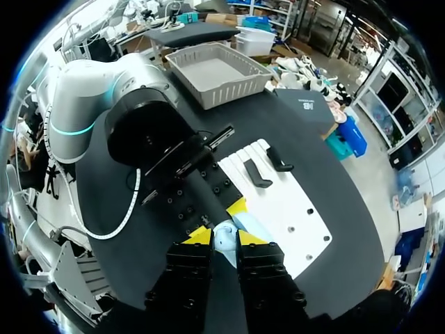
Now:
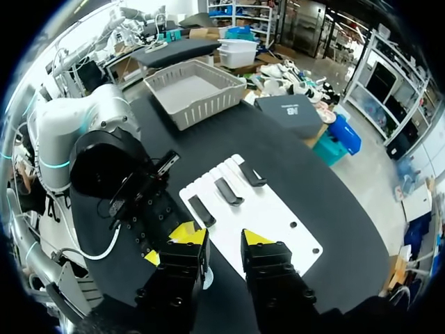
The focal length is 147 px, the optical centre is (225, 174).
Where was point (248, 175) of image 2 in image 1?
[273, 160]
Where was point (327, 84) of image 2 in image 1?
[341, 85]
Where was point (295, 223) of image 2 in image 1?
[311, 210]
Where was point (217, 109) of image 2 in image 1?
[243, 94]
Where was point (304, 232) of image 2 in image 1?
[318, 220]
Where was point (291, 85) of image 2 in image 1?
[308, 81]
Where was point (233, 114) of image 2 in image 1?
[258, 101]
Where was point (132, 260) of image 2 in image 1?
[146, 240]
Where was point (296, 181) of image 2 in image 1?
[314, 172]
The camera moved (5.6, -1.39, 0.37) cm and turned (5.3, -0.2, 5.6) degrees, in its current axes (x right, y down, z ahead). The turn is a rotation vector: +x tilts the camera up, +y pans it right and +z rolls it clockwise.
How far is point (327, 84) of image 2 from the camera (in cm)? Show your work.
Same point in image 1: (341, 85)
Lens distortion: too large to triangulate
Estimated depth: about 82.2 cm
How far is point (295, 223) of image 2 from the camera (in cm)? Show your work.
Same point in image 1: (311, 210)
Lens distortion: too large to triangulate
Estimated depth: about 25.5 cm
